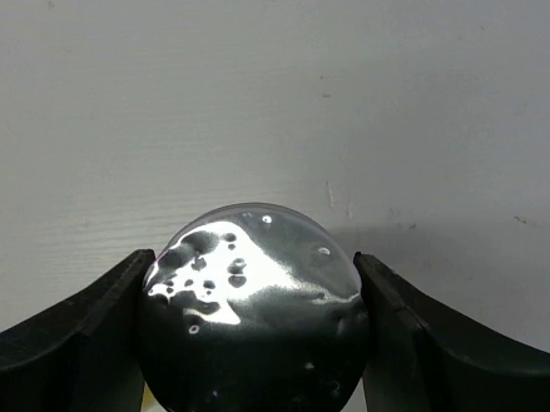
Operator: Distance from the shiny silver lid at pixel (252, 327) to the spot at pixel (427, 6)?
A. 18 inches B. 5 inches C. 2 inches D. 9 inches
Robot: D
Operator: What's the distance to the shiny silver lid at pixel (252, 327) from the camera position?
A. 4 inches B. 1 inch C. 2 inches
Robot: A
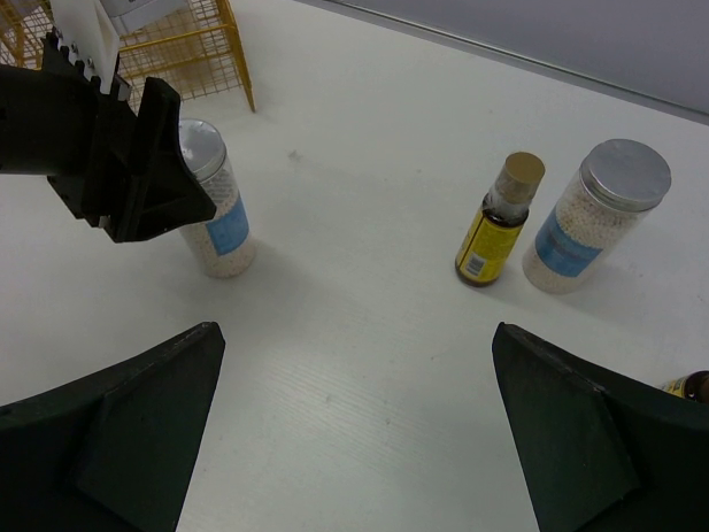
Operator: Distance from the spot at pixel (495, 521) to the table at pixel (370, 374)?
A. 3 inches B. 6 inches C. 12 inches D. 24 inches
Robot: B
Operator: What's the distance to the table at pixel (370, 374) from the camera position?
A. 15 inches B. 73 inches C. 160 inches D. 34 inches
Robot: A
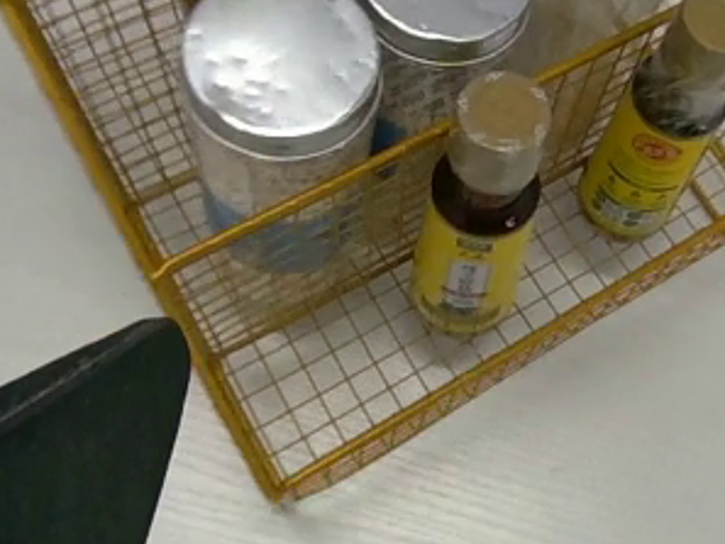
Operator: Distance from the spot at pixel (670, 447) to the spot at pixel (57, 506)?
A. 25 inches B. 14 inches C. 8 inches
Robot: B
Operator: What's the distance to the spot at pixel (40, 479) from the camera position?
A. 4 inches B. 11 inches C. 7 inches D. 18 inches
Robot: A
